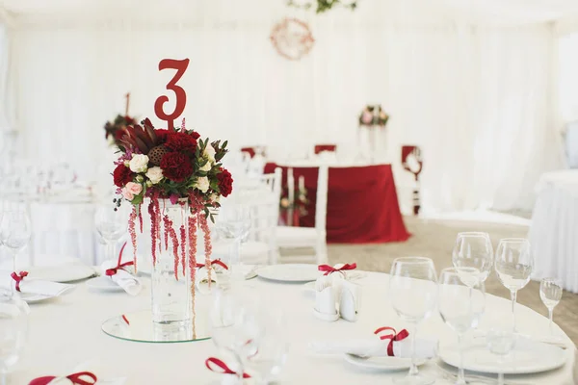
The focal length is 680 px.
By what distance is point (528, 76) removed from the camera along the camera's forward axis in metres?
10.4

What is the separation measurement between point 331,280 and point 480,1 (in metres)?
8.53

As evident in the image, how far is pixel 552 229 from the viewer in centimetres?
520

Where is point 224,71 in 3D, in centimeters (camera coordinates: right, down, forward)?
(-96, -181, 1020)

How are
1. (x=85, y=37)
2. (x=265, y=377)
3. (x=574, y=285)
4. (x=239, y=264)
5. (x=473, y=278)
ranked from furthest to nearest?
(x=85, y=37)
(x=574, y=285)
(x=239, y=264)
(x=473, y=278)
(x=265, y=377)

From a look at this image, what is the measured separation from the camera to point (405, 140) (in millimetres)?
10453

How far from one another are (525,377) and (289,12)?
9.32 metres

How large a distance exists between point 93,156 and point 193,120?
1.54 meters

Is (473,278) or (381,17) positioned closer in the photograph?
(473,278)

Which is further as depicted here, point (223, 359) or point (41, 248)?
point (41, 248)

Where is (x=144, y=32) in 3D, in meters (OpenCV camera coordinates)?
(-2.13, -2.35, 10.02)

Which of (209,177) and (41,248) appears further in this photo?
(41,248)

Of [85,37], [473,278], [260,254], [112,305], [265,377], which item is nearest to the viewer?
[265,377]

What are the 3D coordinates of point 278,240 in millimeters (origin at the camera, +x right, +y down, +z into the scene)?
(-71, 335, 4801)

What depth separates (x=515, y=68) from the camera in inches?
409

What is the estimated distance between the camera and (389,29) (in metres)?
10.2

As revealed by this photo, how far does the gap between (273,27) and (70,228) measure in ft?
22.0

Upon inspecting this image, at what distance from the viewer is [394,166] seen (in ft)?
33.6

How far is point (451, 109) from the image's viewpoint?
10.5 m

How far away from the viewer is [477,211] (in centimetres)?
1019

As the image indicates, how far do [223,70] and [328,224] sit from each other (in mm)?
3900

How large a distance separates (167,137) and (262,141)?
340 inches

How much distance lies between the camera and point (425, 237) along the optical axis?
7590mm
